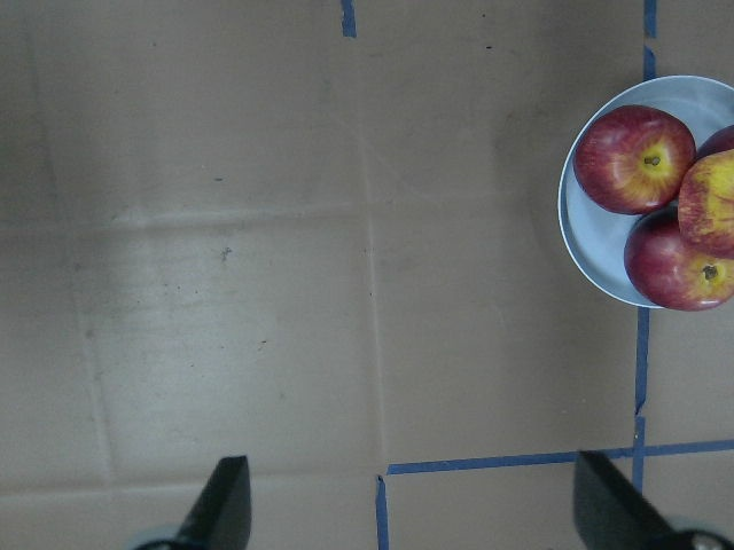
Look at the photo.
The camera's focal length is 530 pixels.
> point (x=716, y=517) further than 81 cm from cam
no
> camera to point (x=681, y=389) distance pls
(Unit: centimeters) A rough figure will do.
48 cm
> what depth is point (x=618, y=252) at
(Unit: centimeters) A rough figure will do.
44 cm
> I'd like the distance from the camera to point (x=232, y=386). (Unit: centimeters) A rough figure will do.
47 cm
